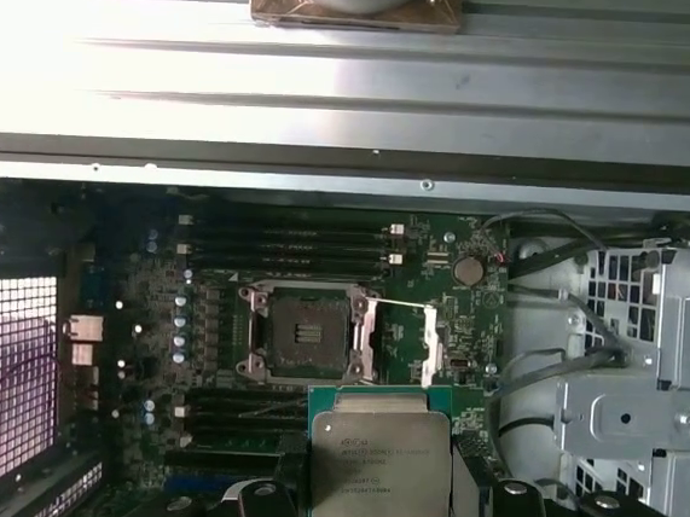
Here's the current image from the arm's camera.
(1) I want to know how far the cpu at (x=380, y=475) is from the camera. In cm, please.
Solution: 14.1 cm
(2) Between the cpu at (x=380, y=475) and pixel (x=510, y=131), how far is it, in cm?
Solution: 30.7 cm
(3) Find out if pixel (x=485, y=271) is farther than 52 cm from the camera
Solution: no
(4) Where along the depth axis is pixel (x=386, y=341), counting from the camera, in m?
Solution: 0.350 m
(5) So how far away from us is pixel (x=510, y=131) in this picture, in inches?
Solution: 14.6 in
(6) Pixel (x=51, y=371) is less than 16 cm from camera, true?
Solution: no
